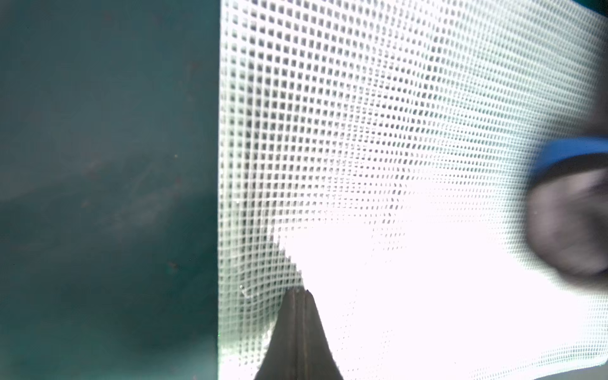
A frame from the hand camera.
### Along the direction of approach, how far does the document bag at column 394, row 131 lie ahead of the tips?
1 in

### From the wrist cam's point of view, where is the document bag at column 394, row 131 relative to the gripper's aim, horizontally and vertically?
A. 1 in to the right; 3 in up
B. 1 in to the left; 3 in up
C. 1 in to the left; 3 in down
D. 1 in to the right; 3 in down
A. 1 in to the right; 3 in up

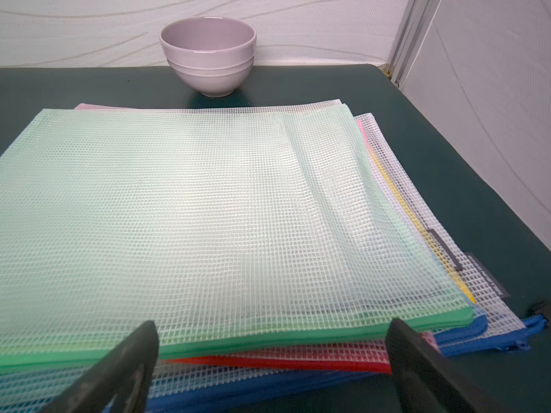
### Along the direction of approach, how far does the purple bowl at column 206, row 54 lie ahead of the tips?
A. 14 in
B. 9 in
B. 9 in

### From the wrist cam's point of view, where is the purple bowl at column 206, row 54 relative to the gripper's aim, horizontally and vertically?
A. 3 in to the right; 4 in down
B. 3 in to the left; 4 in up
C. 3 in to the left; 4 in down
D. 3 in to the right; 4 in up
B. 3 in to the left; 4 in up

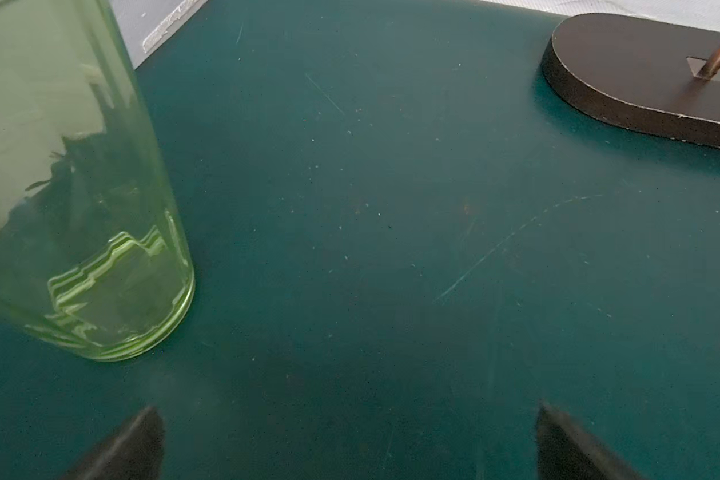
### Along the direction of approach, how far does the metal stand at column 712, row 92 lie ahead of the tips?
A. 2 in
B. 17 in
C. 4 in
D. 8 in
D. 8 in

### From the wrist cam's point of view, where is the metal stand at column 712, row 92 relative to the gripper's aim, horizontally and vertically?
A. 10 in to the right; 2 in up
B. 10 in to the right; 2 in down
C. 10 in to the left; 2 in down
D. 10 in to the left; 2 in up
A. 10 in to the right; 2 in up

